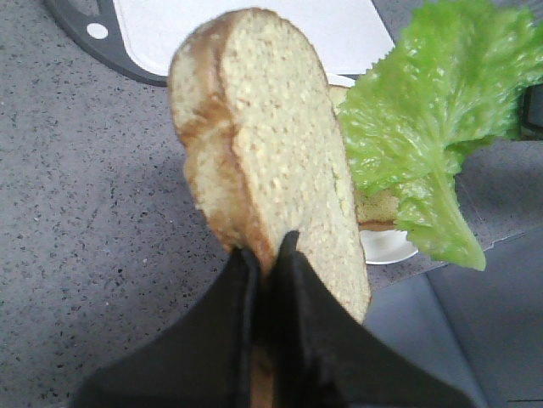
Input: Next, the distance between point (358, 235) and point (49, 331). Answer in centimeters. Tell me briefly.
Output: Approximately 18.0 centimetres.
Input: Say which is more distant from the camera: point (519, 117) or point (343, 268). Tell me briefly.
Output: Point (519, 117).
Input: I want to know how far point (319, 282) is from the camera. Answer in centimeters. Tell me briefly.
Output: Estimated at 10.1 centimetres.
